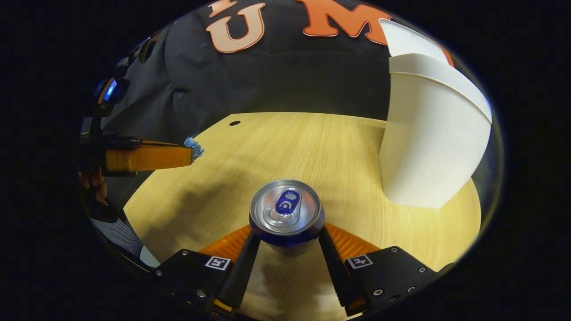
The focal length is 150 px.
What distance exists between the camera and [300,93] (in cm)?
53.9

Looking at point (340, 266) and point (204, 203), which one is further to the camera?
point (204, 203)

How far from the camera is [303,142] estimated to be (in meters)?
0.427

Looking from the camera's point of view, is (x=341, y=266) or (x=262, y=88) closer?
(x=341, y=266)

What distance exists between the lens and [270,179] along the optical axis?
0.318 metres

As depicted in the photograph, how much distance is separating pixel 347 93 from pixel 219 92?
0.650m

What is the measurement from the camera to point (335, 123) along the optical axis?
0.500 m

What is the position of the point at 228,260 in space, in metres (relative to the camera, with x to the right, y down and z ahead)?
(-0.038, 0.072, 0.068)

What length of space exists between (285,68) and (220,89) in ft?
1.281

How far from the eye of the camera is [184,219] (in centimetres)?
24.2

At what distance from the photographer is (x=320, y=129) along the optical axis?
47.4 cm

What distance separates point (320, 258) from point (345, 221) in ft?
0.282

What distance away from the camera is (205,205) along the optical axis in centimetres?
27.4

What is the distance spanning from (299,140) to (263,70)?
0.394 m

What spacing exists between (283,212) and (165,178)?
0.506 metres

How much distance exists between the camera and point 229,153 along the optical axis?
431 millimetres

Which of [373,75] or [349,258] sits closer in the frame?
[349,258]

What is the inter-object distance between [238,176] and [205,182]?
0.329 ft

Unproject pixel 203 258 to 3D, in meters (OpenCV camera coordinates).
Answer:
(-0.055, 0.071, 0.062)

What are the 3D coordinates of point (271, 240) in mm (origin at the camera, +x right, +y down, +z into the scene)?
(-11, 67, 96)

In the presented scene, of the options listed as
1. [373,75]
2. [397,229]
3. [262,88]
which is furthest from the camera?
[262,88]

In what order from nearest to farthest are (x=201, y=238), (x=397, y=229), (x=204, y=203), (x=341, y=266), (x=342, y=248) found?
(x=341, y=266), (x=342, y=248), (x=397, y=229), (x=201, y=238), (x=204, y=203)

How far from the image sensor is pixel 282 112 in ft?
2.172
